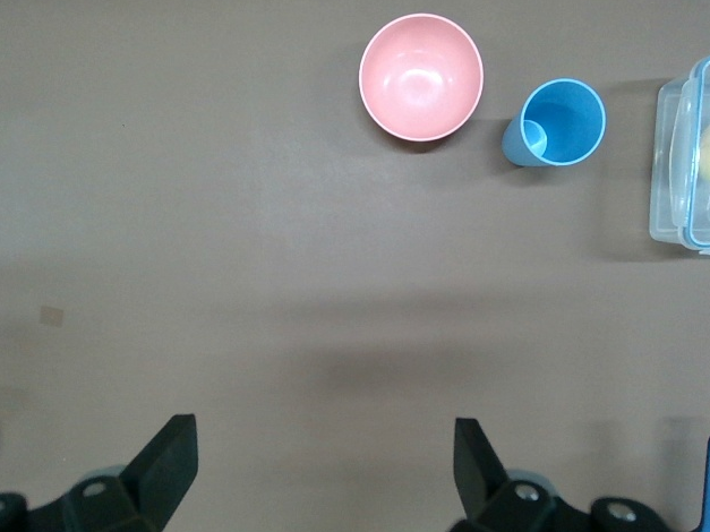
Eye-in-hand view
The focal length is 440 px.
Input: distance from the spot at pixel (x=515, y=224) to the spot at pixel (x=247, y=395)?
(1) 200 millimeters (2) 141 millimeters (3) 284 millimeters (4) 404 millimeters
Output: (4)
Input: distance from the spot at pixel (x=213, y=248) to the spot at pixel (x=600, y=216)?
(1) 483 millimeters (2) 960 millimeters
Output: (1)
Input: distance from the spot at pixel (x=386, y=143) to the spot at pixel (x=497, y=305)?
(1) 899 millimeters (2) 468 millimeters (3) 244 millimeters (4) 1727 millimeters
Output: (3)
Input: Is the camera more than 200 millimeters away from the spot at pixel (x=247, y=395)?
(1) Yes (2) No
Output: (1)
